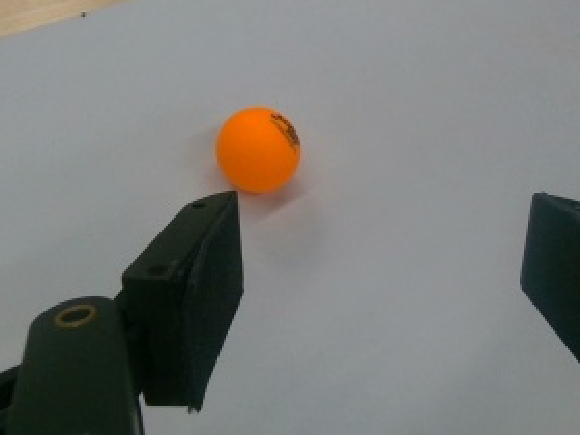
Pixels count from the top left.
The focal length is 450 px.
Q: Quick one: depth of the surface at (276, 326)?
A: It's 19.6 centimeters away.
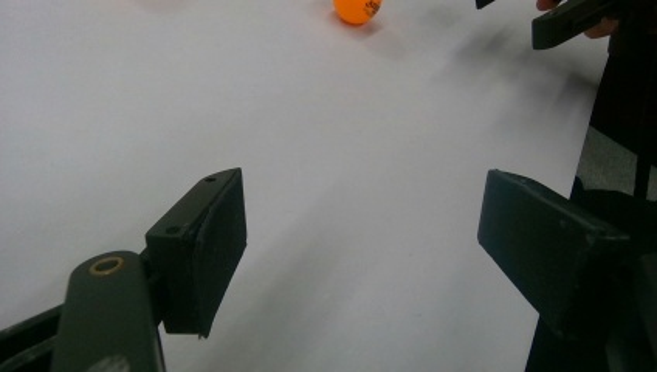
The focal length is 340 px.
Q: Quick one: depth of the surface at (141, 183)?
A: It's 16.0 centimeters away.
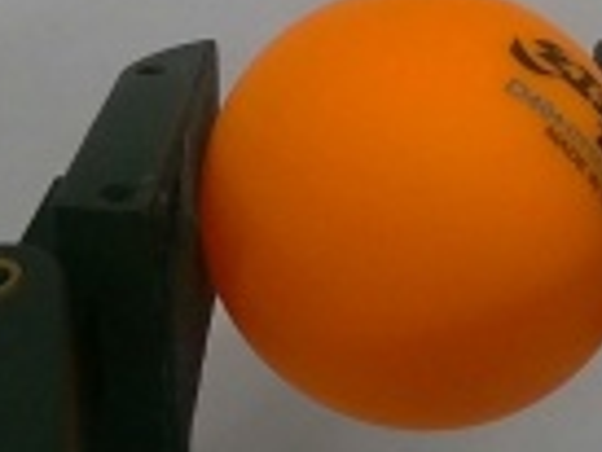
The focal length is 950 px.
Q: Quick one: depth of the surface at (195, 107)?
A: It's 9.7 centimeters away.
